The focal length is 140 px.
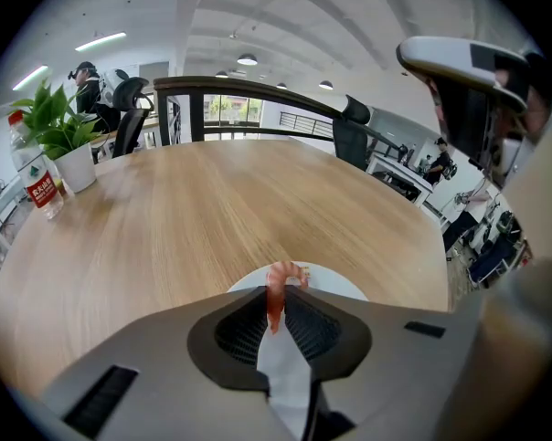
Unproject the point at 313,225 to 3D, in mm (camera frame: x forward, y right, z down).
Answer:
(212, 58, 7)

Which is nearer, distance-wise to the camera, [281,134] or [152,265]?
[152,265]

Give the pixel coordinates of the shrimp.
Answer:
(278, 275)

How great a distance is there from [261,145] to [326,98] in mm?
7416

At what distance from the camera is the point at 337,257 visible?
17.3 cm

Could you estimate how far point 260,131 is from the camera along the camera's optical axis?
28.85 inches

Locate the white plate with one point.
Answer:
(340, 285)

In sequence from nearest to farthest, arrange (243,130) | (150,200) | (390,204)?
(150,200) < (390,204) < (243,130)

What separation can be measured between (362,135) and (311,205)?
118.4 centimetres

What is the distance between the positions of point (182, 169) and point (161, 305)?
297 millimetres

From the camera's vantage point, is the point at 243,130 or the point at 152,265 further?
the point at 243,130

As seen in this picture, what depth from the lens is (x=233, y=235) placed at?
170 mm

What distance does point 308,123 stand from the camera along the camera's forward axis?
19.792 ft

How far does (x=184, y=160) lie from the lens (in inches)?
12.49

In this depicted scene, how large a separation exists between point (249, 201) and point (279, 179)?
117 millimetres

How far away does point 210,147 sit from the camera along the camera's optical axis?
0.43m

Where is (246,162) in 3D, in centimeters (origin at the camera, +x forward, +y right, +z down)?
(36.4, -8.3, -16.4)

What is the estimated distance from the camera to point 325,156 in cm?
60.5

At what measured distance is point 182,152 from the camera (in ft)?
1.18
